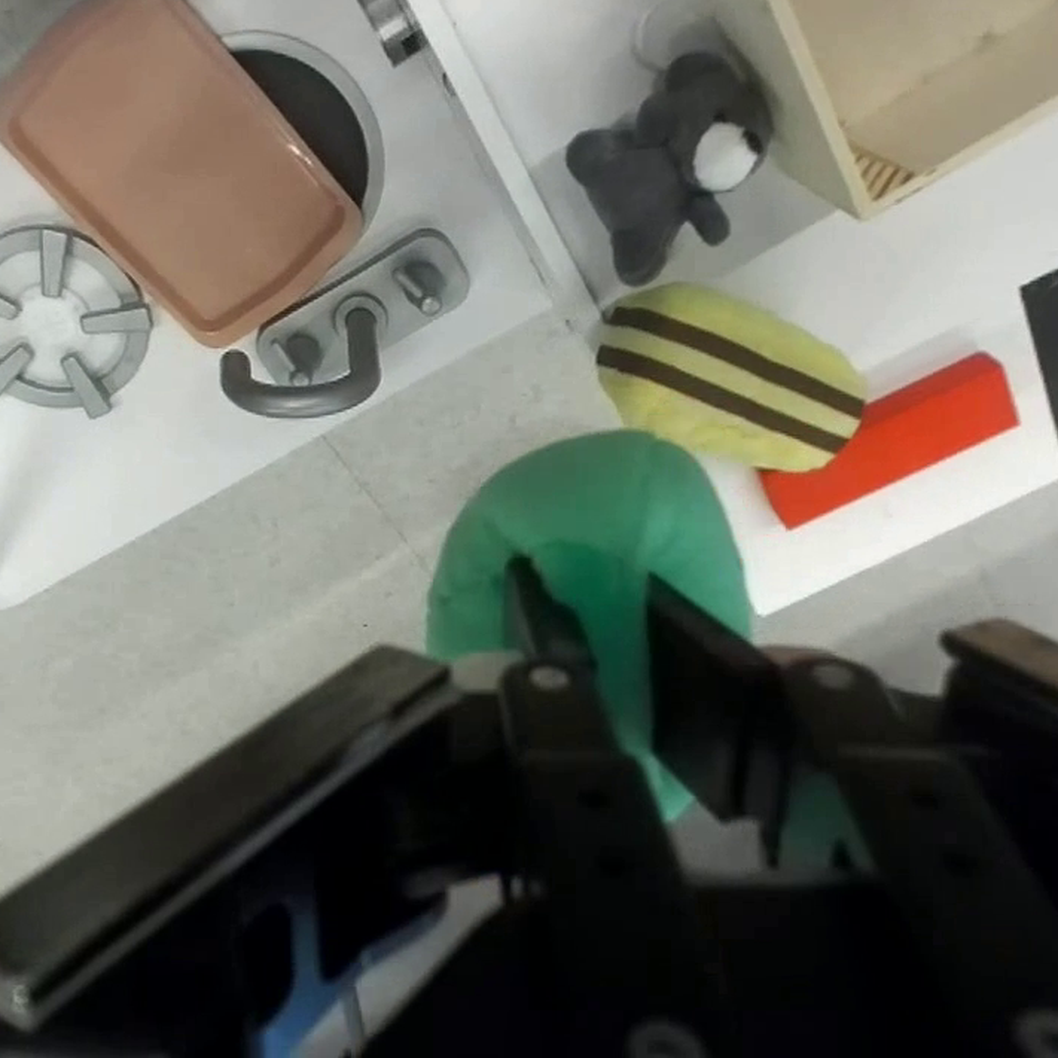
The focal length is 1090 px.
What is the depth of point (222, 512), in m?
1.38
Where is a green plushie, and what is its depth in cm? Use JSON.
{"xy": [597, 505], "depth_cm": 17.1}
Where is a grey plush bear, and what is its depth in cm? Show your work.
Location: (656, 162)
Opposite edges: (636, 115), (728, 234)
Size in pixels = sqrt((728 - 636)^2 + (234 - 115)^2) = 150 px
True size: about 4.7 cm
Distance = focal length * true size / size in pixels = 1090 * 4.7 / 150 = 34.2 cm
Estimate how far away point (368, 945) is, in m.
0.12
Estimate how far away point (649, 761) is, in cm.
15.8
